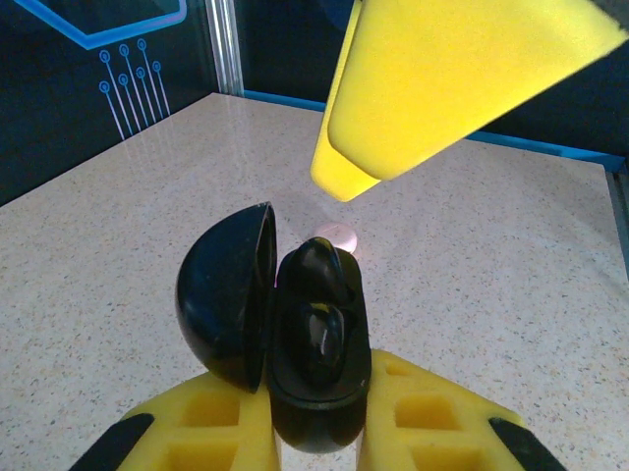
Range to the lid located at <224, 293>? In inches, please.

2.6

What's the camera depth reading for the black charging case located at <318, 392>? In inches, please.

2.6

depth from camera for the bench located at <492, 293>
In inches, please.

14.4

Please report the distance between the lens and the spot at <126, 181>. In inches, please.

20.8

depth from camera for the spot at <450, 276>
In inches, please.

15.2

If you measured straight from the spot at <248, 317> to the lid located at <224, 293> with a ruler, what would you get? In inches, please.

0.2

